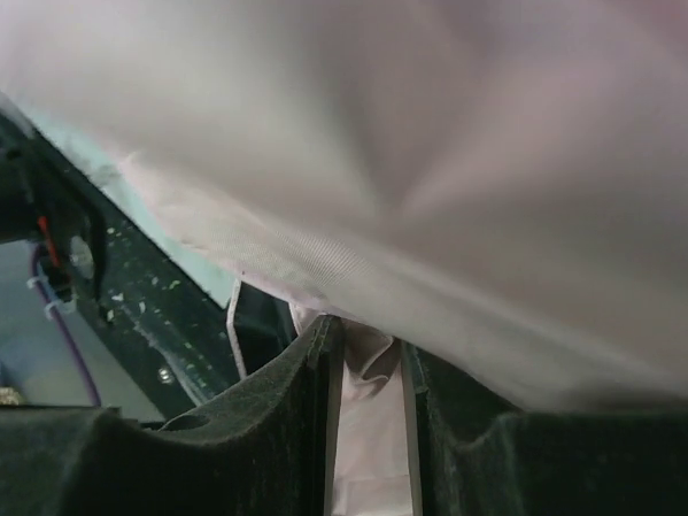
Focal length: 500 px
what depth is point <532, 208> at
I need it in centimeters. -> Looks like 12.3 centimeters.
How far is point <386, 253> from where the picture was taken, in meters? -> About 0.147 meters from the camera.
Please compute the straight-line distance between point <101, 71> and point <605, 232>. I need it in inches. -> Just about 9.4 inches.
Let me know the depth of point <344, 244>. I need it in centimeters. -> Approximately 15.7 centimeters.
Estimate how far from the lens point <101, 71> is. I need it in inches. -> 9.8 inches, roughly.
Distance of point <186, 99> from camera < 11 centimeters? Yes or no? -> no
